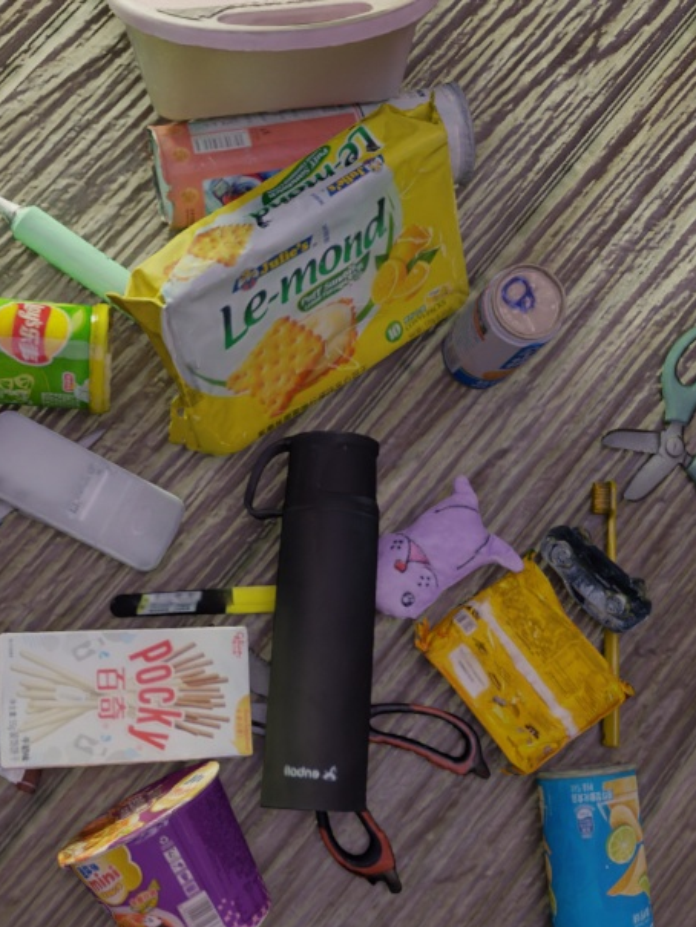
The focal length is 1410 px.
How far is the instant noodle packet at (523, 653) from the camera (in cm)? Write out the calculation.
Edge pixels: (472, 598), (576, 738)
True span parallel to the image plane: about 12.0 cm
Apparent span = sqrt((576 - 472)^2 + (738 - 598)^2) = 174 px
Depth = focal length * true span / apparent span = 1410 * 12.0 / 174 = 97.2 cm
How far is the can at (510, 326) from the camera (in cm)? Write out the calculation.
Edge pixels: (554, 277), (452, 378)
True span parallel to the image plane: about 9.6 cm
Apparent span = sqrt((554 - 452)^2 + (378 - 277)^2) = 144 px
Depth = focal length * true span / apparent span = 1410 * 9.6 / 144 = 94.0 cm
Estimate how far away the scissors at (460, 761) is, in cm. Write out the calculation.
Edge pixels: (251, 704), (490, 774)
True span parallel to the image plane: about 16.7 cm
Apparent span = sqrt((490 - 251)^2 + (774 - 704)^2) = 249 px
Depth = focal length * true span / apparent span = 1410 * 16.7 / 249 = 94.6 cm
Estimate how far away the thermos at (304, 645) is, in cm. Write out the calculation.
Edge pixels: (309, 432), (324, 811)
True span parallel to the image plane: about 24.7 cm
Apparent span = sqrt((324 - 309)^2 + (811 - 432)^2) = 379 px
Depth = focal length * true span / apparent span = 1410 * 24.7 / 379 = 91.9 cm
